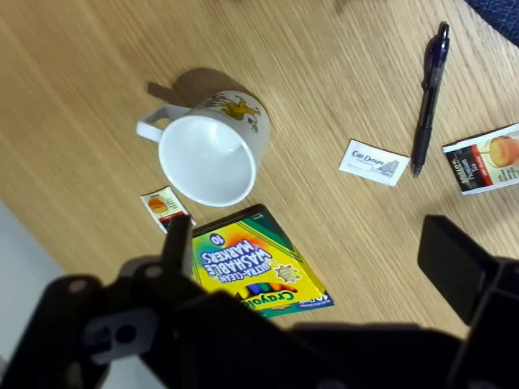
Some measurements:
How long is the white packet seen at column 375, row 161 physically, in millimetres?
58 mm
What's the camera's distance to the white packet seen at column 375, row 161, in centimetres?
41.2 cm
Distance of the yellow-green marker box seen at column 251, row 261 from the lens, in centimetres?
53.5 cm
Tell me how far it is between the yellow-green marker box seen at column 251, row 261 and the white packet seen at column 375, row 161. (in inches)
8.1 in
